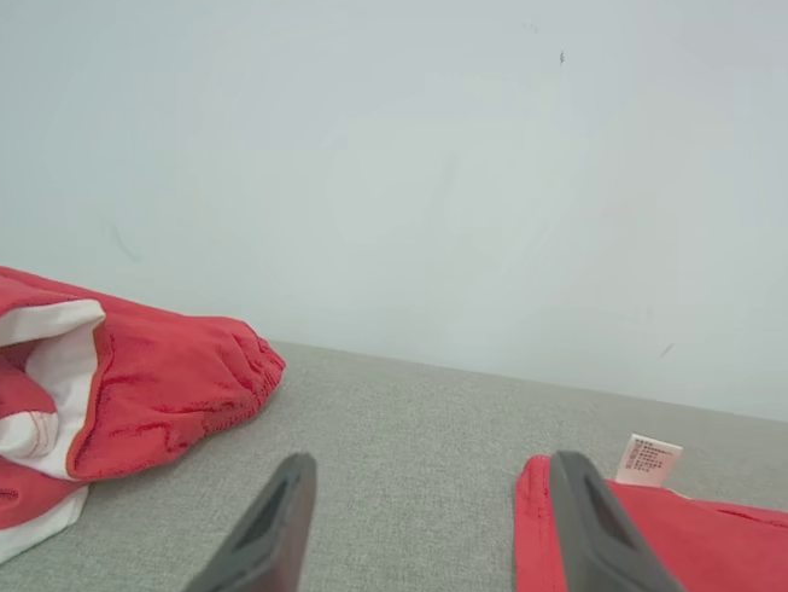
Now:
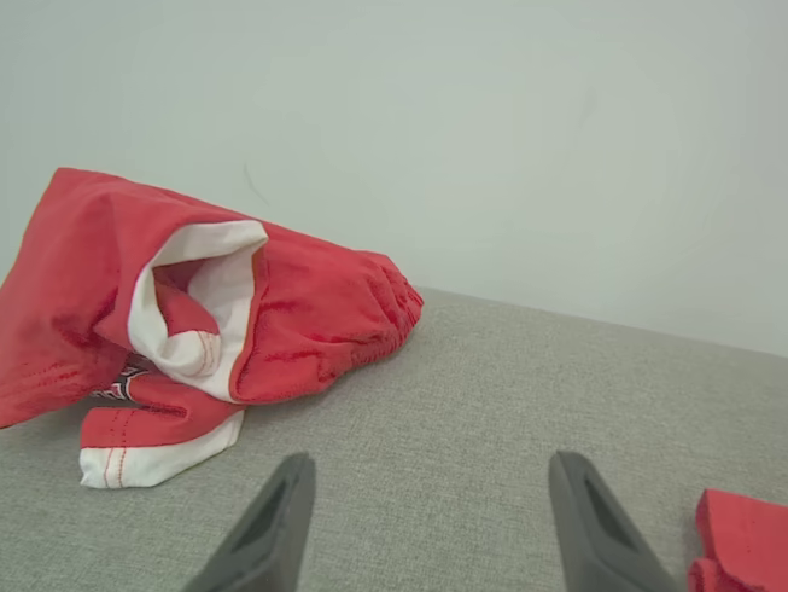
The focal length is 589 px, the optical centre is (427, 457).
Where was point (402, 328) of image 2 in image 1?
[259, 392]
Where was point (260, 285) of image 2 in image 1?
[102, 360]
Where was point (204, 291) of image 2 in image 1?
[42, 369]
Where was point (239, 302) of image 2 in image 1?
[79, 379]
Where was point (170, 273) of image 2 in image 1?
[4, 354]
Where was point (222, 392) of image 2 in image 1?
[59, 470]
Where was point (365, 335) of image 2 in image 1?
[216, 403]
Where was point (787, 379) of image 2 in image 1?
[624, 422]
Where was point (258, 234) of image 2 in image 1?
[95, 313]
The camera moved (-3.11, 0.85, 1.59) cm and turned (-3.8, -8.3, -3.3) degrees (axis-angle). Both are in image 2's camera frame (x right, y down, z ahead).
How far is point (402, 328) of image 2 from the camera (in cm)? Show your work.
Same point in image 1: (259, 392)
Lens distortion: small
With the camera's turn undone = (259, 392) rotated by (3.8, 8.3, 3.3) degrees = (352, 348)
Parallax in x = 352 − 402 = -50 px
Pixels from centre = 352 − 427 = -75 px
Depth = (focal length × move right − pixels from centre × move ahead) ÷ parallax = (589 × (-3.11) − (-75) × 1.59) ÷ (-50) = (-1831.79 − (-119.25)) ÷ (-50) = -1712.54 ÷ (-50) = 34.3 cm
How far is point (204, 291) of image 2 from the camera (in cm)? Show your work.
Same point in image 1: (42, 369)
Lens distortion: too large to triangulate
Depth ≈ 26.6 cm
